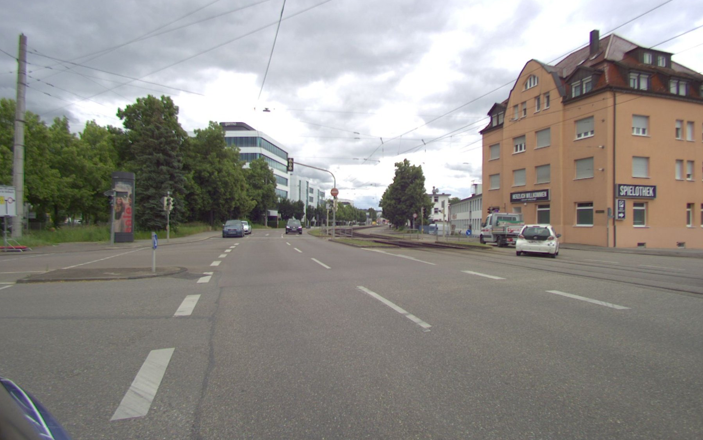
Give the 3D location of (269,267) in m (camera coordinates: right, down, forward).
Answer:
(-2.26, 1.26, 10.64)

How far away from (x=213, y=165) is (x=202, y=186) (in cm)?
289

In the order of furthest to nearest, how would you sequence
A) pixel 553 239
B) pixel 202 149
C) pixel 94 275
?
pixel 202 149
pixel 553 239
pixel 94 275

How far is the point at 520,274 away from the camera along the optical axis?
29.8 ft

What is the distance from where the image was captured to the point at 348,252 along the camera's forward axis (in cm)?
1572

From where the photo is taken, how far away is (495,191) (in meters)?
41.7

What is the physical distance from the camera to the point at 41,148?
135 feet

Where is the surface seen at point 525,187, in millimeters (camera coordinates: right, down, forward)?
(16445, -2946, 37110)

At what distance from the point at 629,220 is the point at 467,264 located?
2619 cm

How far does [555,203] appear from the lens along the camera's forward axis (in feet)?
111

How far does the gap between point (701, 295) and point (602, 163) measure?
27255mm

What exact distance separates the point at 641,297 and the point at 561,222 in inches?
1171

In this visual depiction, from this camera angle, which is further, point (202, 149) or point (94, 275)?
point (202, 149)

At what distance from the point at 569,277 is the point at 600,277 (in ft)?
3.19

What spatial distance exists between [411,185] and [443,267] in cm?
6016

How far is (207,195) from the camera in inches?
1871

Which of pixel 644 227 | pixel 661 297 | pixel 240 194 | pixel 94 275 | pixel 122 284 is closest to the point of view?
pixel 661 297

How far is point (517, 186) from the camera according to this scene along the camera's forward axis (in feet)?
125

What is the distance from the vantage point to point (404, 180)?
234 feet

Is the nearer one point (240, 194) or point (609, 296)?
point (609, 296)

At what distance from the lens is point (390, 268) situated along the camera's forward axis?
34.0 ft

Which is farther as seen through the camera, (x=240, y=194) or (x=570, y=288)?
(x=240, y=194)

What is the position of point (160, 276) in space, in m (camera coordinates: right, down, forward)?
(-4.65, 1.34, 9.41)
